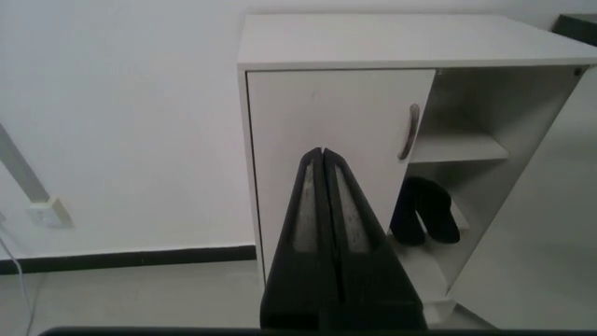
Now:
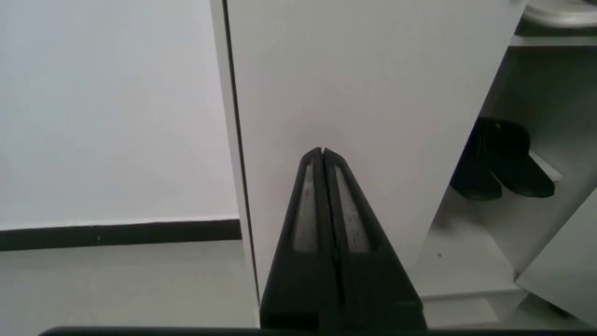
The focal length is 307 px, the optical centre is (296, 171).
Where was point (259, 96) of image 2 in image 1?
[274, 209]
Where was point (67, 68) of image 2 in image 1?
[136, 152]
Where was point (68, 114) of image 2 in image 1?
[132, 179]
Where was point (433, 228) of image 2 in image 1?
hidden
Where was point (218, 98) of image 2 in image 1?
[238, 167]
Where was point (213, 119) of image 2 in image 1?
[233, 179]
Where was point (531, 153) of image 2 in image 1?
[452, 208]
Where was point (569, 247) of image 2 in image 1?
[472, 273]
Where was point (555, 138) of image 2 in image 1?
[466, 200]
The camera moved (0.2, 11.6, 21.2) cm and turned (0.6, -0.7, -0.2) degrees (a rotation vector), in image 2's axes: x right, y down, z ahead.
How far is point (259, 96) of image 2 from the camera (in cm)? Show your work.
Same point in image 1: (274, 209)
Lens distortion: small
Without the rotation = (274, 209) rotated by (-0.6, 0.7, 0.2) degrees = (278, 212)
Disparity in y = 212 - 96 = 116 px
Pixels from centre = 212 - 171 = 41 px
Depth = (focal length × move down - pixels from centre × move ahead) / disparity = (307 × 11.6 - 41 × 21.2) / 116 = (3561.2 - 869.2) / 116 = 2692 / 116 = 23.2 cm
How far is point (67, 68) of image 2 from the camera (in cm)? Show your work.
Same point in image 1: (136, 152)
Lens distortion: small
Without the rotation = (136, 152) rotated by (-0.6, 0.7, 0.2) degrees = (141, 155)
Disparity in y = 155 - 68 = 87 px
Pixels from centre = 155 - 171 = -16 px
Depth = (focal length × move down - pixels from centre × move ahead) / disparity = (307 × 11.6 - (-16) × 21.2) / 87 = (3561.2 - (-339.2)) / 87 = 3900.4 / 87 = 44.8 cm
